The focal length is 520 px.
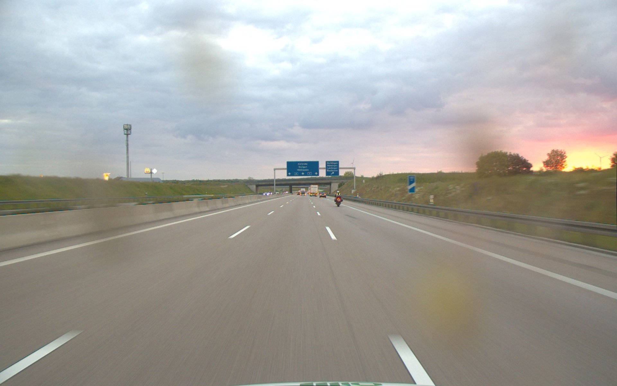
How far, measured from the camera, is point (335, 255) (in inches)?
493

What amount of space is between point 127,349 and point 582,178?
2598cm

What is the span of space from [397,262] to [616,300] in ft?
15.3

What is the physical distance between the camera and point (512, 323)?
6.12 meters

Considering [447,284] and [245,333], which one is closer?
[245,333]

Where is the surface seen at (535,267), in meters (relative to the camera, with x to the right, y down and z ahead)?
(4.64, 1.55, 10.87)

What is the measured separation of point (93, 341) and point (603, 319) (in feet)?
19.5

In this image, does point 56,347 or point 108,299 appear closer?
point 56,347

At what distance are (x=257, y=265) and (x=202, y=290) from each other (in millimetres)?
2708

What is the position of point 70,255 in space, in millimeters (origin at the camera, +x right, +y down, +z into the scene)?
(-5561, 1439, 11859)

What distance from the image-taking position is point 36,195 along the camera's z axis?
57991 millimetres

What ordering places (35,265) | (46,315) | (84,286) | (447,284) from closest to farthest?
1. (46,315)
2. (84,286)
3. (447,284)
4. (35,265)

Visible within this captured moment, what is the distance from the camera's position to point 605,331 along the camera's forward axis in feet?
19.1

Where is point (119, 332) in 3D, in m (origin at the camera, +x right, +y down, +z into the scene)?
(-2.10, 1.47, 5.61)

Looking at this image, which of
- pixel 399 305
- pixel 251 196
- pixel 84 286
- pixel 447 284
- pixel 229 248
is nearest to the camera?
pixel 399 305

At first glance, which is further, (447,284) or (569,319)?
(447,284)

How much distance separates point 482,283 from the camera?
890cm

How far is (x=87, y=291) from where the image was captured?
7742 millimetres

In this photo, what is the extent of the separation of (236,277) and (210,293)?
1.39 m

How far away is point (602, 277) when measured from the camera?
31.7 feet

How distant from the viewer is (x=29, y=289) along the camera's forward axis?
7.82 m

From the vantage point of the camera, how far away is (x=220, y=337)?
5.57m

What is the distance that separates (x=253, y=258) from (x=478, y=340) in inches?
279
